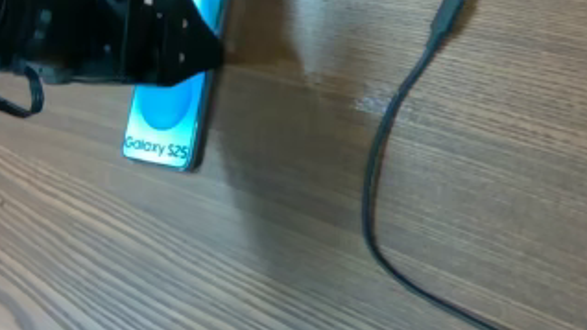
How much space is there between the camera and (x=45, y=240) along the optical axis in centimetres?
49.8

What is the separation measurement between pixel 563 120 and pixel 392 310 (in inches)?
5.63

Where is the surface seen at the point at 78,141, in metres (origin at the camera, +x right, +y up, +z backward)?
(-0.172, 0.020, -0.494)

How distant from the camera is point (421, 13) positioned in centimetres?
36.0

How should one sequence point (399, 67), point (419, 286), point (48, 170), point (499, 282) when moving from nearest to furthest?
point (499, 282)
point (419, 286)
point (399, 67)
point (48, 170)

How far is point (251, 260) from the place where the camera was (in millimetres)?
397

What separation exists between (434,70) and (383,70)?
3.3 cm

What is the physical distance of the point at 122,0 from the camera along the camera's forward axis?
344mm

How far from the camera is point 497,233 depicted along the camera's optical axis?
321mm

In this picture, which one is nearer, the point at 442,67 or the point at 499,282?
the point at 499,282

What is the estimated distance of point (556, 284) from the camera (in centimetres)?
30.3

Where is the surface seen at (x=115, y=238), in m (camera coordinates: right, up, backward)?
(-0.133, -0.056, -0.460)

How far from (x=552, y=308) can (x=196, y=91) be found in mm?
269

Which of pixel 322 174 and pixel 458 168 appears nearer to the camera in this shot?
pixel 458 168

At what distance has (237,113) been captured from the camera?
419 millimetres

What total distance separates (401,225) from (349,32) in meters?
0.128

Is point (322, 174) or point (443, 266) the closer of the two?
point (443, 266)

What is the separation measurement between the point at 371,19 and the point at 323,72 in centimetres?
4.6

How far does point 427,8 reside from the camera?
1.176 ft

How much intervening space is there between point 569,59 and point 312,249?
0.186 m

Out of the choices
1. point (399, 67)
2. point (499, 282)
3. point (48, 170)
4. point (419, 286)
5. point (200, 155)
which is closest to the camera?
point (499, 282)

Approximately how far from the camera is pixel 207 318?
0.409 meters

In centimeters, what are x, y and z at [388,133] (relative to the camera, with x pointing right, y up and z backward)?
(5.8, 1.9, -36.0)
